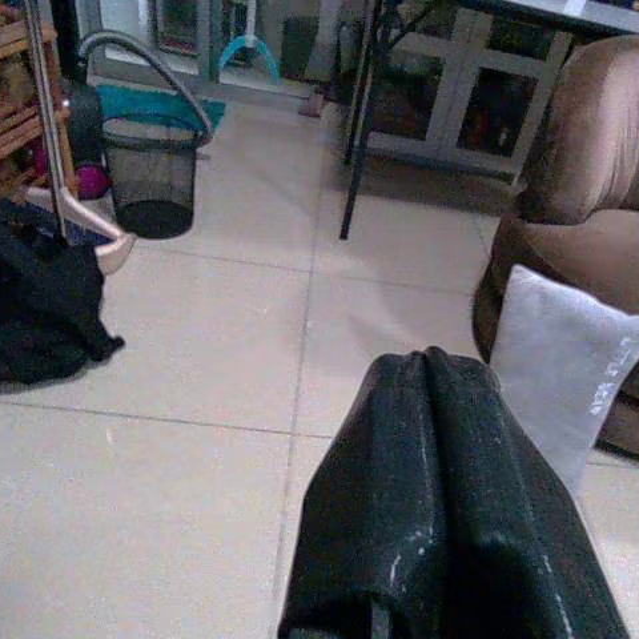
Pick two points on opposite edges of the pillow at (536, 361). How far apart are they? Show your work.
Actual size ≈ 21.4 cm
Edges: (496, 340), (611, 402)
Size in pixels = √((611 - 496)² + (402 - 340)²) = 131 px
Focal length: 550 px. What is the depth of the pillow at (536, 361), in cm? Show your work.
Distance = focal length · actual size / size in pixels = 550 · 21.4 / 131 = 89.8 cm
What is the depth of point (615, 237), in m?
1.06
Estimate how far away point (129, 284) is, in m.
1.24
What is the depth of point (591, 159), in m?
1.03
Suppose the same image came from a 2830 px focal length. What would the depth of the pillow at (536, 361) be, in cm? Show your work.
Distance = focal length · actual size / size in pixels = 2830 · 21.4 / 131 = 462.3 cm
